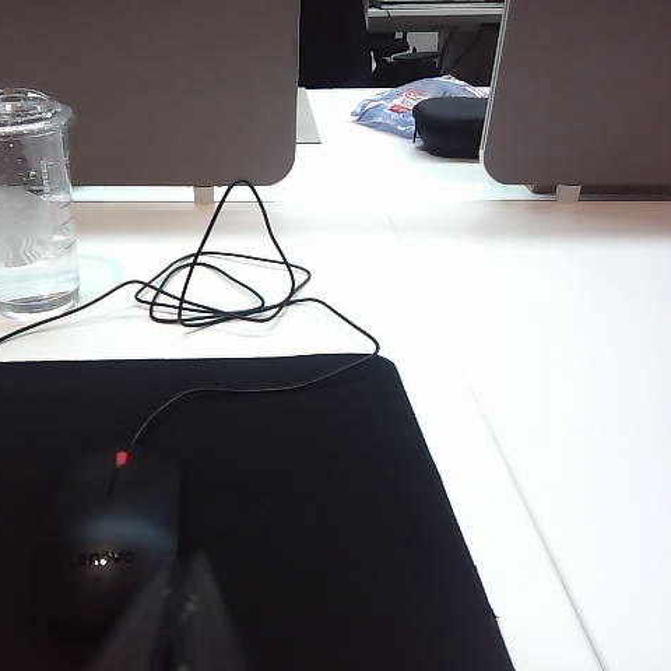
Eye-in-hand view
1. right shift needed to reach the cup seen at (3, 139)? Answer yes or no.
No.
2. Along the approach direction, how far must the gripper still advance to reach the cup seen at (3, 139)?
Approximately 0.346 m.
